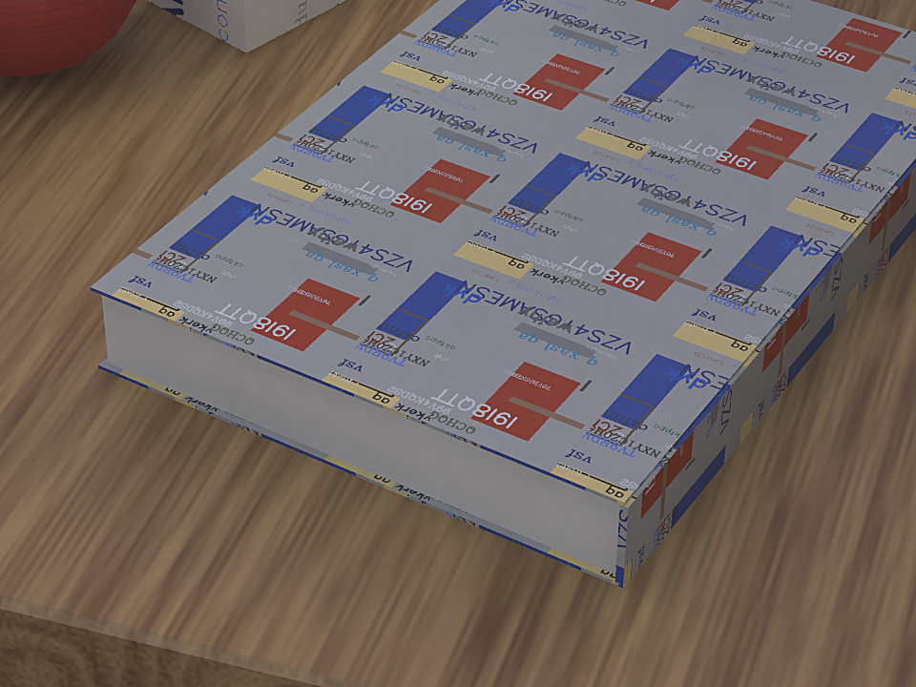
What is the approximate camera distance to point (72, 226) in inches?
25.71

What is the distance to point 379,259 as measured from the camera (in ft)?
1.98

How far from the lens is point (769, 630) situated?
1.771 feet

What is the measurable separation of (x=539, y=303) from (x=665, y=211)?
4.9 cm

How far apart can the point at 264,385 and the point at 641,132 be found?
0.13 meters

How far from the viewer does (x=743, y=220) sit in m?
0.61

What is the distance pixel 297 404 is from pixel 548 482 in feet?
0.22

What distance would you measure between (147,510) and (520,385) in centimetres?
8.8

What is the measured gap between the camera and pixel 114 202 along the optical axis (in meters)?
0.66

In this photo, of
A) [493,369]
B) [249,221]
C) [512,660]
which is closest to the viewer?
[512,660]

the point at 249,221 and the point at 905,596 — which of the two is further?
the point at 249,221

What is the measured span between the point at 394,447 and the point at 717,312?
8.2 centimetres

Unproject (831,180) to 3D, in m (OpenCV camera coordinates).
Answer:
(0.092, -0.040, 0.629)

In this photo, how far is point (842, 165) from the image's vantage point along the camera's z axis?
63.4cm

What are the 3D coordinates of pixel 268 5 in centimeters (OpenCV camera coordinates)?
(-5.3, -9.5, 71.6)

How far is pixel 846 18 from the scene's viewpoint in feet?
2.26

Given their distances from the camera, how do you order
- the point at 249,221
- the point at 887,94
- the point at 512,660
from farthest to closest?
the point at 887,94, the point at 249,221, the point at 512,660

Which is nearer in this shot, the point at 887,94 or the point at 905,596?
the point at 905,596

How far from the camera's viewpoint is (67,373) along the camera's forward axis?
1.988ft

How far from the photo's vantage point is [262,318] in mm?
584

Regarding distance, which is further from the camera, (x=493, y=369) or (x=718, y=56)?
(x=718, y=56)

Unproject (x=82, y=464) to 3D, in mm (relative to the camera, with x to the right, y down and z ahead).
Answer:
(-86, 28, 580)

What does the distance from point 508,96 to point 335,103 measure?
0.04 m
